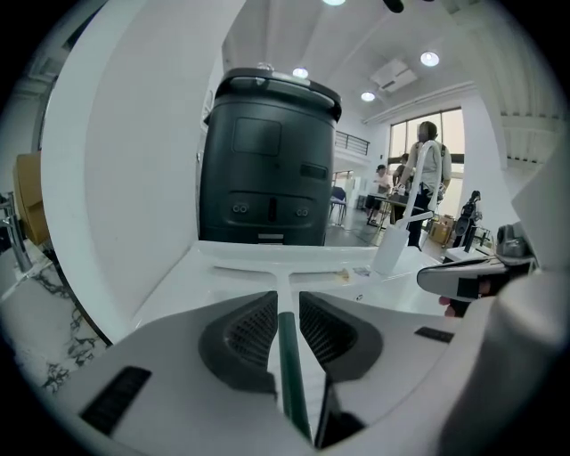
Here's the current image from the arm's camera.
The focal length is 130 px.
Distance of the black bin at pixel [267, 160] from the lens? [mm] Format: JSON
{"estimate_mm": 421}
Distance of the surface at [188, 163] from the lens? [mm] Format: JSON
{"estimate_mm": 222}
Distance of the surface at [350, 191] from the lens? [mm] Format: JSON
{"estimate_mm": 5498}
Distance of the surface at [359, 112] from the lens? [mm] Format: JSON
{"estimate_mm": 4434}
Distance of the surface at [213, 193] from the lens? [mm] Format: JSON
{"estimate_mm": 428}
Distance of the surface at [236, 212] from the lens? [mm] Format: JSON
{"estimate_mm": 454}
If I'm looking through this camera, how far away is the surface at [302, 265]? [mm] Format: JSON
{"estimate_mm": 270}
